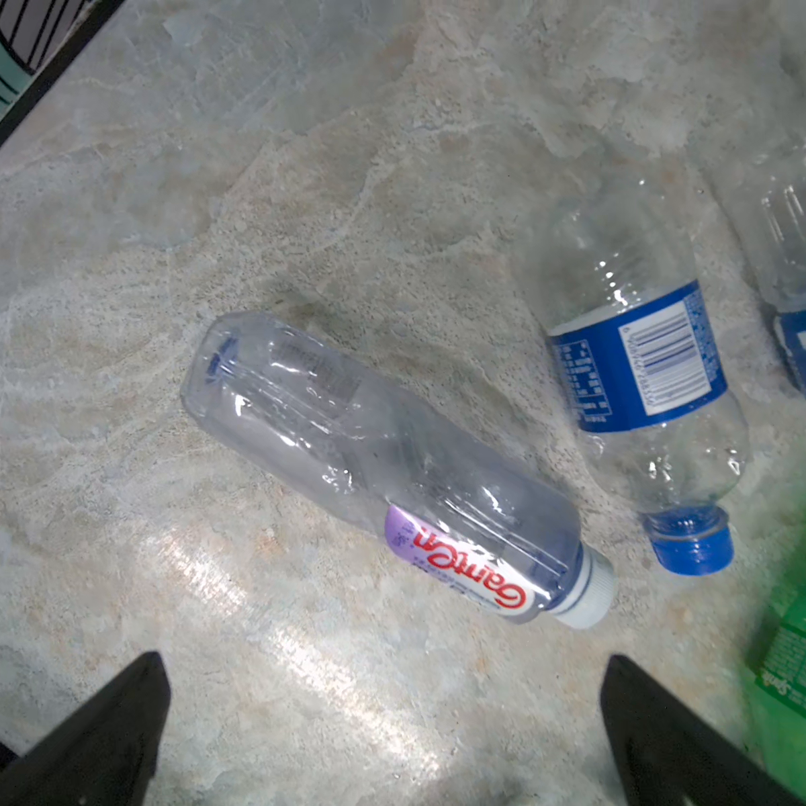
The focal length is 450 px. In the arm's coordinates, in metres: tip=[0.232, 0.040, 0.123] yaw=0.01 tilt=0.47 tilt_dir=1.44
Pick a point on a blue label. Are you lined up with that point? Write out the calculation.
Blue label: at (637, 362)
Where the gripper would land: (362, 531)
Error right in the picture ≈ 0.101 m
Error up in the picture ≈ 0.068 m
Picture right, in the arm's axes = (cos(yaw), sin(yaw)) = (cos(0.01), sin(0.01)) = (1.000, 0.010)
Picture up, in the arm's axes = (-sin(yaw), cos(yaw)) = (-0.010, 1.000)
Move = error right × picture right + error up × picture up = 0.101 × (1.000, 0.010) + 0.068 × (-0.010, 1.000) = (0.100, 0.069) m
New position = tip + move = (0.232, 0.040) + (0.100, 0.069) = (0.332, 0.109) m
Distance to move = √(0.100² + 0.069²) = 0.121 m
Lined up (within 0.02 m)? 0.121 ≥ 0.02, so no
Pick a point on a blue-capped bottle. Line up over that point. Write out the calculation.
Blue-capped bottle: at (605, 273)
Where the gripper would land: (362, 531)
Error right in the picture ≈ 0.089 m
Error up in the picture ≈ 0.099 m
Picture right, in the arm's axes = (cos(yaw), sin(yaw)) = (cos(0.01), sin(0.01)) = (1.000, 0.010)
Picture up, in the arm's axes = (-sin(yaw), cos(yaw)) = (-0.010, 1.000)
Move = error right × picture right + error up × picture up = 0.089 × (1.000, 0.010) + 0.099 × (-0.010, 1.000) = (0.088, 0.100) m
New position = tip + move = (0.232, 0.040) + (0.088, 0.100) = (0.320, 0.140) m
Distance to move = √(0.088² + 0.100²) = 0.133 m
Lined up already (within 0.02 m)? 0.133 ≥ 0.02, so no
